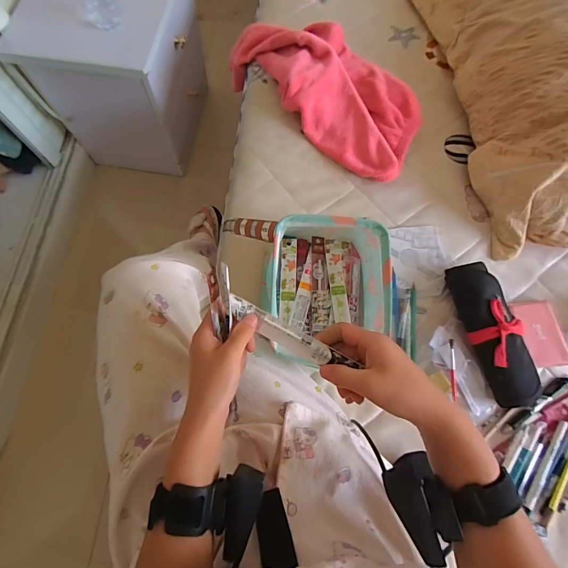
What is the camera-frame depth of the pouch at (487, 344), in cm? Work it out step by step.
Edges: (465, 265), (526, 407)
Physical size parallel to the image plane ≈ 23.7 cm
Size in the image = √((526 - 465)² + (407 - 265)²) = 155 px
Focal length ≈ 350 px
Distance = focal length × physical size / size in the image = 350 × 23.7 / 155 = 53.5 cm
